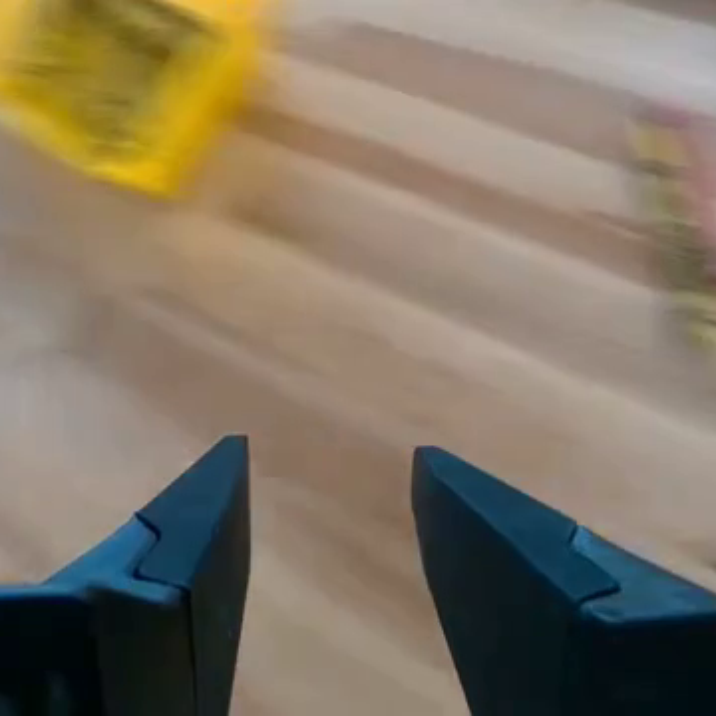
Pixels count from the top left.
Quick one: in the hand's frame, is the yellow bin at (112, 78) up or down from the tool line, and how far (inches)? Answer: 2.9 up
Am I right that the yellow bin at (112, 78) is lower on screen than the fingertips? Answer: no
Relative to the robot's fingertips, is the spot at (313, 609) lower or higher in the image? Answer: lower
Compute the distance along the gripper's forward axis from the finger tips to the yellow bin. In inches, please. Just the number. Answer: 9.8
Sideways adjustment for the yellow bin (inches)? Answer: 3.8 to the left
